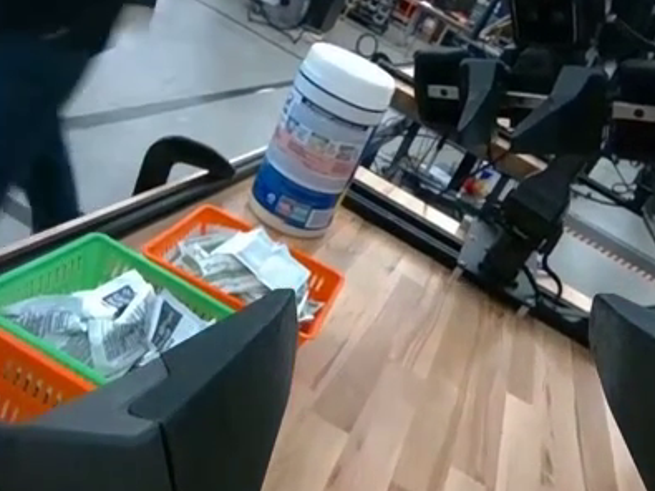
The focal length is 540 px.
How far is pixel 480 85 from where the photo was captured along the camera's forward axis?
350mm

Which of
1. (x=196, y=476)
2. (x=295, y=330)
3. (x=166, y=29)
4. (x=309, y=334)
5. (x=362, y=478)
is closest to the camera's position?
(x=196, y=476)

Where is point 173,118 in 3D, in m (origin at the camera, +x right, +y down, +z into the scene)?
(-0.802, -0.674, 2.967)

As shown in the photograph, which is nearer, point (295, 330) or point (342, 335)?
point (295, 330)

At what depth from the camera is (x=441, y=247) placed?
76.9 cm

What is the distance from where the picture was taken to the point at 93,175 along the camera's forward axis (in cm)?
220.4

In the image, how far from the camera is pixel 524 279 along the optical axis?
77.2 centimetres

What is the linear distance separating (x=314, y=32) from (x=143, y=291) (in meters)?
5.090

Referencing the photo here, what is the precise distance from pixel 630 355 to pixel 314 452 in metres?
0.364

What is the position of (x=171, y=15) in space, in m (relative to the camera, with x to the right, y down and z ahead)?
(-1.235, -1.851, 4.474)

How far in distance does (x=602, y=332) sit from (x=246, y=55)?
4.727 metres

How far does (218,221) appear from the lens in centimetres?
54.1

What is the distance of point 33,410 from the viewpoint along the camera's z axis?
0.338 meters

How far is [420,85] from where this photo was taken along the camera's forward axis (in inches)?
16.06

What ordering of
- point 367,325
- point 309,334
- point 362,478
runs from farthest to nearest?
1. point 367,325
2. point 309,334
3. point 362,478

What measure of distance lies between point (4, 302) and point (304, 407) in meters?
0.222

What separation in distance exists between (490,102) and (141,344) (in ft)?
0.923

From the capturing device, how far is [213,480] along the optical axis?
7.2cm

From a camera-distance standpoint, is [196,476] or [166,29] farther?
[166,29]

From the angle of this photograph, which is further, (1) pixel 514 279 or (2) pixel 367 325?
(1) pixel 514 279

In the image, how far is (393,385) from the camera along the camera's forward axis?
0.512 metres

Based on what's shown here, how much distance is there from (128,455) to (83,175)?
7.625 ft

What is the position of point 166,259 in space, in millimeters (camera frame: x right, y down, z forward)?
(-133, 11, 475)
